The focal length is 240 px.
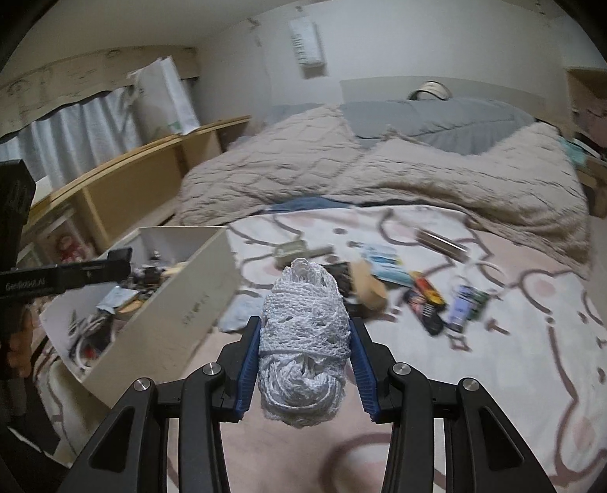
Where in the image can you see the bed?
[499, 364]

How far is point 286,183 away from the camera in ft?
2.279

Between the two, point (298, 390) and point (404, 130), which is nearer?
point (298, 390)

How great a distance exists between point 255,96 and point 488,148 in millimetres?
1192

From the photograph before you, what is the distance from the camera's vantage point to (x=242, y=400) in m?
0.067

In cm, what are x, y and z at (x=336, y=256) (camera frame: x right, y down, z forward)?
(5.8, 1.6, 41.8)

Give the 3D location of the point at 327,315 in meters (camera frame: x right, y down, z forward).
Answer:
(0.010, 0.029, 0.099)

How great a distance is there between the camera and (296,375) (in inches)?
3.09

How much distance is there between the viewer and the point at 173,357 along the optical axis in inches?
9.85

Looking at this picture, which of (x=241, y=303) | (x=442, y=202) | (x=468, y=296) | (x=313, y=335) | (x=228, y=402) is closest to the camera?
(x=228, y=402)

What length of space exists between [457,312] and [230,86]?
5.017 ft

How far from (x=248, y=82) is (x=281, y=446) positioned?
1.520 meters

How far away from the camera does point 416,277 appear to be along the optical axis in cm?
31.4

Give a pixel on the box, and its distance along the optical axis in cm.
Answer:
(195,306), 29.5 cm

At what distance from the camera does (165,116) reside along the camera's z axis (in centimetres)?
75.4

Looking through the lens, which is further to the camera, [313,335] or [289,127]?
[289,127]

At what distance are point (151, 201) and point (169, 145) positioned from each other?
31.3 centimetres

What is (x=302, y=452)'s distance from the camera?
15.5 cm

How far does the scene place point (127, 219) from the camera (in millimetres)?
832
